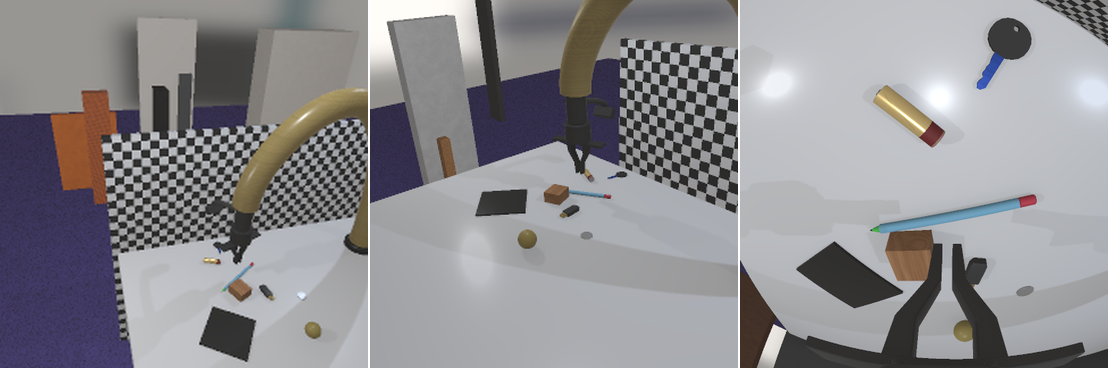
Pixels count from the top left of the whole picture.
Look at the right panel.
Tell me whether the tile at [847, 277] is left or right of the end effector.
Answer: left
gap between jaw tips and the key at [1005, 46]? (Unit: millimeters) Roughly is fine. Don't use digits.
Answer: one hundred thirty-six millimetres
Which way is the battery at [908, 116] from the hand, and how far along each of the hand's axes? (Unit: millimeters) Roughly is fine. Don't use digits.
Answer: left twenty-five millimetres, up seventy-six millimetres, forward thirty-eight millimetres
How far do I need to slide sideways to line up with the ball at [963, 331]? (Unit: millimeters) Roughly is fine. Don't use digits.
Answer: right twenty-five millimetres
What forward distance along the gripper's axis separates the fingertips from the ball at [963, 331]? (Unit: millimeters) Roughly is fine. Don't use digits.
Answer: twenty-five millimetres
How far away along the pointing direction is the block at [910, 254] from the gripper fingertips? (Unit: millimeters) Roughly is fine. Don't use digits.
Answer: twenty-six millimetres
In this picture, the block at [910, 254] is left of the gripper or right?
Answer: left
